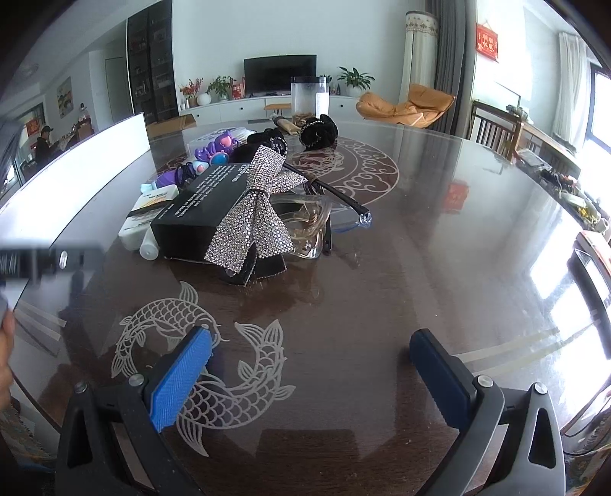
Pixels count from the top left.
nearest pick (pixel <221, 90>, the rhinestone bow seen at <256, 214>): The rhinestone bow seen at <256, 214>
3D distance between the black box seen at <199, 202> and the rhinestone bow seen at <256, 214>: 5.8 cm
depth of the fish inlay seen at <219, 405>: 8.7 cm
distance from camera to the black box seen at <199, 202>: 14.4 cm
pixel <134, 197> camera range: 23.4 cm
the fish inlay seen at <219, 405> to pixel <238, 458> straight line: 2.7 cm
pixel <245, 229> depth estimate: 11.4 cm
